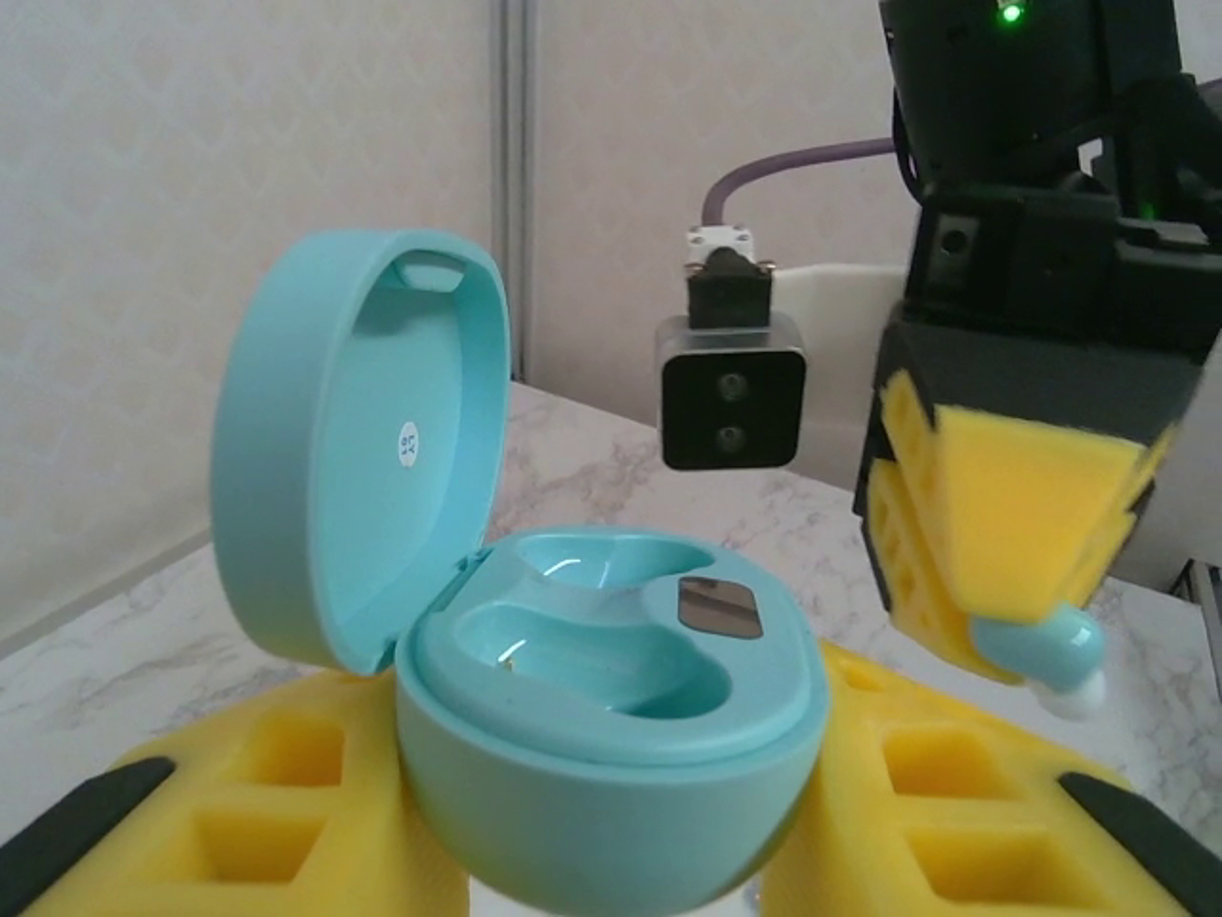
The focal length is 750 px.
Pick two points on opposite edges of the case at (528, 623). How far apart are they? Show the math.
Actual size: about 6.0 cm
Endpoints: (249, 312), (751, 872)
Size in pixels = sqrt((751 - 249)^2 + (872 - 312)^2) = 752 px
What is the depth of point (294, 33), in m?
0.553
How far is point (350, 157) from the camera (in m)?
0.634
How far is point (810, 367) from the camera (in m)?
0.218
